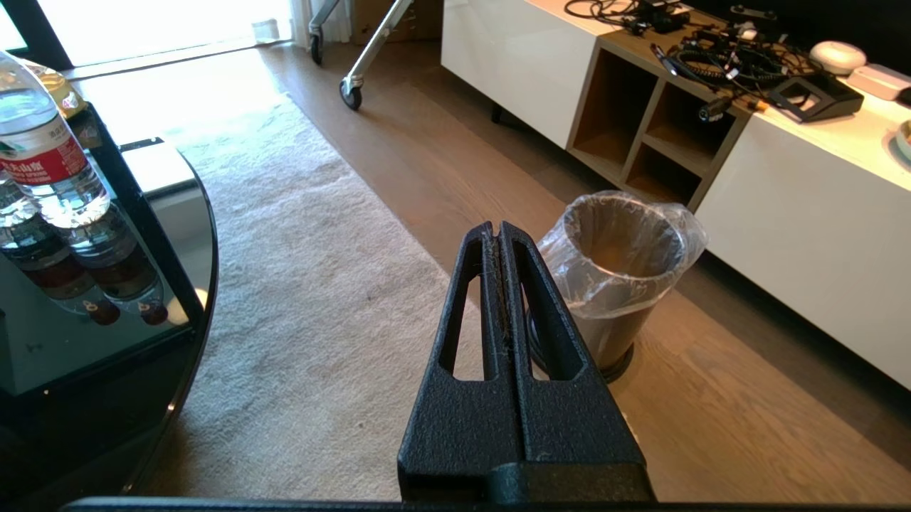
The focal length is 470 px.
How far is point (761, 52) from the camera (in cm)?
97.8
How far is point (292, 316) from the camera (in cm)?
97.6
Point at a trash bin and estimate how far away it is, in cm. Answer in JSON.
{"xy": [621, 246], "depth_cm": 84.5}
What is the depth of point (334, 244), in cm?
112.8
